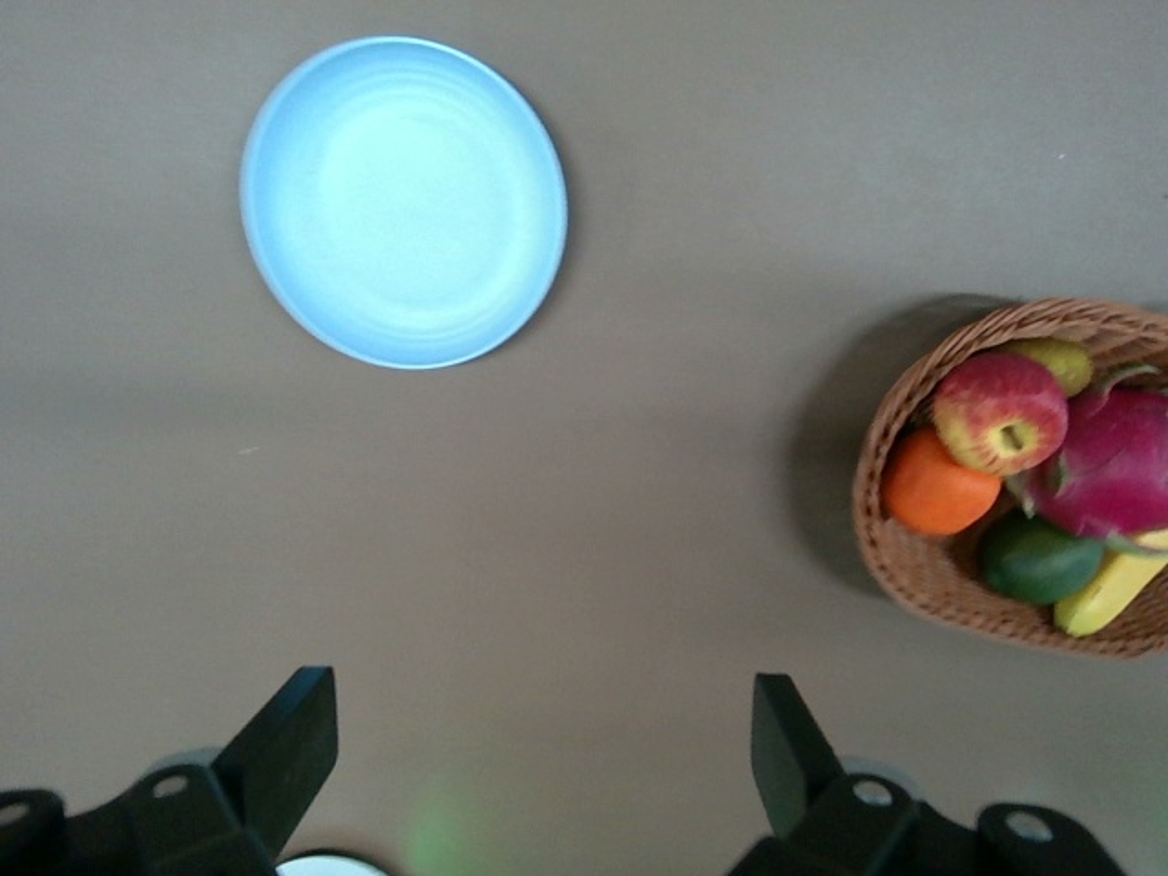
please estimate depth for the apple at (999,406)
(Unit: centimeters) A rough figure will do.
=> 41 cm
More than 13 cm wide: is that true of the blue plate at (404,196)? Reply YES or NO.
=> YES
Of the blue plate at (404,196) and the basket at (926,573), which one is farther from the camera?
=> the basket
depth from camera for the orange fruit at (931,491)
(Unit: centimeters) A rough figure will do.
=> 46 cm
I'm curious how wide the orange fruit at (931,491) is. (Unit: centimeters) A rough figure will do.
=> 7 cm
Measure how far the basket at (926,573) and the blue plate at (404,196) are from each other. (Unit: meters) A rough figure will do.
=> 0.46 m
